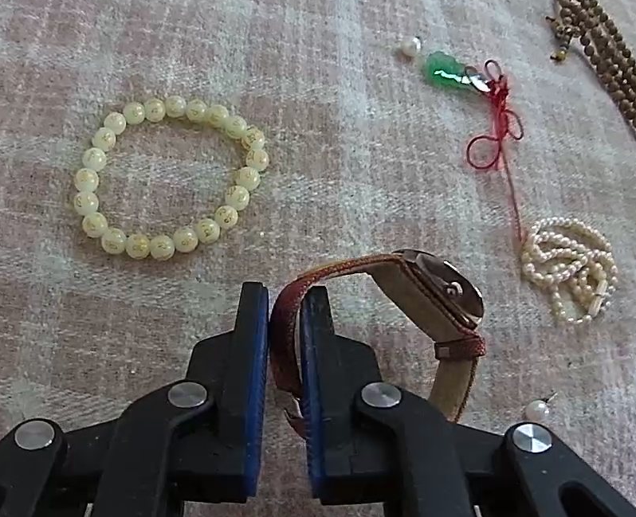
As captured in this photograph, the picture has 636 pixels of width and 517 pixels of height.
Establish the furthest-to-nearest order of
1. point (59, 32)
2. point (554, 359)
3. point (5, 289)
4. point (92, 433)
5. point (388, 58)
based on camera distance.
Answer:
point (388, 58), point (554, 359), point (59, 32), point (5, 289), point (92, 433)

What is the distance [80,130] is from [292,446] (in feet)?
0.400

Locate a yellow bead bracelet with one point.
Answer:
(89,182)

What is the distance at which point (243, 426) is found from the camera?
0.261ft

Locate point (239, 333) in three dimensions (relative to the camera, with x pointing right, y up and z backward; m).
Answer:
(-0.016, -0.016, -0.102)

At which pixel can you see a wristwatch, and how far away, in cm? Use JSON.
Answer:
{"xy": [438, 298], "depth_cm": 12.9}

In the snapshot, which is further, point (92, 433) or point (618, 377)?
point (618, 377)

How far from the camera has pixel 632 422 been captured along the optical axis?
0.176m

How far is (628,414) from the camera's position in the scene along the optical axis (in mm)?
176

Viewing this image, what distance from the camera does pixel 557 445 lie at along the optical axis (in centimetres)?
7.0

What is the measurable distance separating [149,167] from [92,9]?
0.247ft

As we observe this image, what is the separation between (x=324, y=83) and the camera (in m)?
0.179

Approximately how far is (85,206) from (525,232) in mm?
162

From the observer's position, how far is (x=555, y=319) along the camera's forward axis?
0.586ft

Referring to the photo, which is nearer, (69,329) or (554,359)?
(69,329)

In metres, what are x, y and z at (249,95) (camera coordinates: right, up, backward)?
(-0.024, 0.058, -0.169)

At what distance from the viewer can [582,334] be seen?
0.594ft

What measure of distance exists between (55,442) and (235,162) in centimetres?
11.3

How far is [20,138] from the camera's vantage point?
0.139 metres
